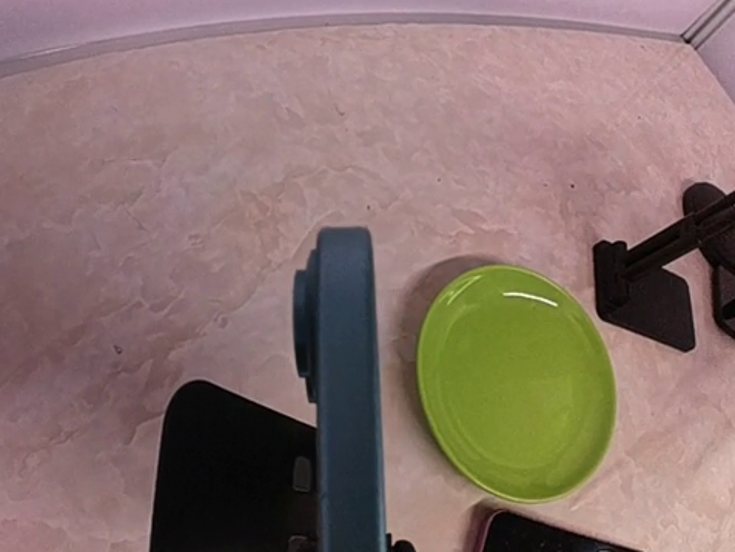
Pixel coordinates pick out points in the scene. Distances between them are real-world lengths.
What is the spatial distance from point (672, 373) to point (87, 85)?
489 mm

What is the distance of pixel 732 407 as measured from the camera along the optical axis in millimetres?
407

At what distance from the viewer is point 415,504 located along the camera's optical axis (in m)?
0.279

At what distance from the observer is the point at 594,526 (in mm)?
310

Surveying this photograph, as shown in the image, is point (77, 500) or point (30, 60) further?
point (30, 60)

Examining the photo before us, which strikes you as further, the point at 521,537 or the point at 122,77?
the point at 122,77

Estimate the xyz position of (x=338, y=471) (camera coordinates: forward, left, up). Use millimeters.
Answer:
(64, 4, -24)

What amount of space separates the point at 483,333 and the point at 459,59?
0.871ft

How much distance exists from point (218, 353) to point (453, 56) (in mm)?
338

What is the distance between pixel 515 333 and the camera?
1.115ft

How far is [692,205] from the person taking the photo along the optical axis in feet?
1.619

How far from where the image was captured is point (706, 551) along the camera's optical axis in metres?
0.333

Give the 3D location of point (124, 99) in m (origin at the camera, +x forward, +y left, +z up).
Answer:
(0.324, 0.160, 0.118)

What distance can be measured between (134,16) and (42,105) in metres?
0.110

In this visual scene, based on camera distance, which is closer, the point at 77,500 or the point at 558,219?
the point at 77,500

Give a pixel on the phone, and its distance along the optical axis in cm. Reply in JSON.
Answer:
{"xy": [349, 432], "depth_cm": 6.6}

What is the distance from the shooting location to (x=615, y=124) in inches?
20.30

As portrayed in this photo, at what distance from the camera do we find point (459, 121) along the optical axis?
423 mm
